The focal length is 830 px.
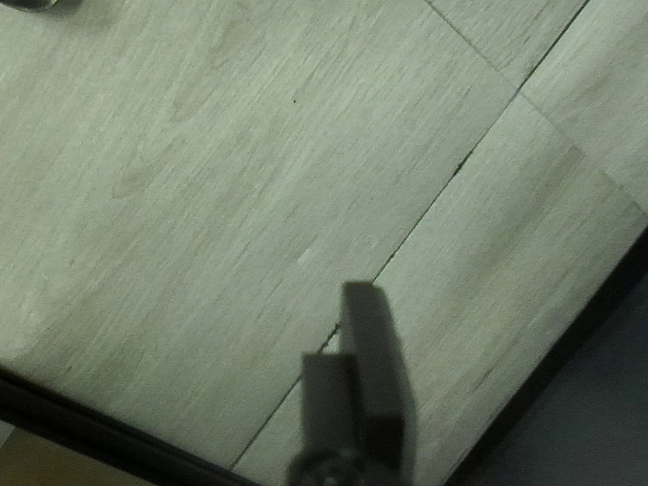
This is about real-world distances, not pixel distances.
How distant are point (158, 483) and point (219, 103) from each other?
23.6 cm

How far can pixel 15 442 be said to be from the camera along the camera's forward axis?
18.91 inches

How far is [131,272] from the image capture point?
1.556 ft

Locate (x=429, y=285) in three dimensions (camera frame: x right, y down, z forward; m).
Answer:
(0.069, 0.029, 0.555)

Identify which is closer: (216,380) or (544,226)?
(216,380)

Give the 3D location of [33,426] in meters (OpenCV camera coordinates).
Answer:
(-0.167, 0.105, 0.464)

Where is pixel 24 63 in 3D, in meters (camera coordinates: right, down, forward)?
(-0.150, -0.089, 0.416)

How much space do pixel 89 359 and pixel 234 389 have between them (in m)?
0.097

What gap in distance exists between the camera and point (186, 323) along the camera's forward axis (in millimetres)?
499

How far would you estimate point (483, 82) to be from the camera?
51.7cm

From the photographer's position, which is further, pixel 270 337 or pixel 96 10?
pixel 270 337

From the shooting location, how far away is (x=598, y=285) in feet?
2.000

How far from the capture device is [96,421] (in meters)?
0.487

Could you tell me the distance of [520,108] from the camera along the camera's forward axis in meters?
0.533

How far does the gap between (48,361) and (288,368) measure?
152 mm

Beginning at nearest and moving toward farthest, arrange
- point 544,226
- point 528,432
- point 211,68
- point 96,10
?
1. point 96,10
2. point 211,68
3. point 544,226
4. point 528,432

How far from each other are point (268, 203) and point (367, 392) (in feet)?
1.248

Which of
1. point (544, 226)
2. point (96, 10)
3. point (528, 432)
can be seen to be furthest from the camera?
point (528, 432)

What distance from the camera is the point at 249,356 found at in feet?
1.717

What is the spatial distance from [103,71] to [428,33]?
18.6 cm

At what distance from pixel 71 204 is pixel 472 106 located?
245 millimetres

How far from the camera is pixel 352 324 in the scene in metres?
0.131
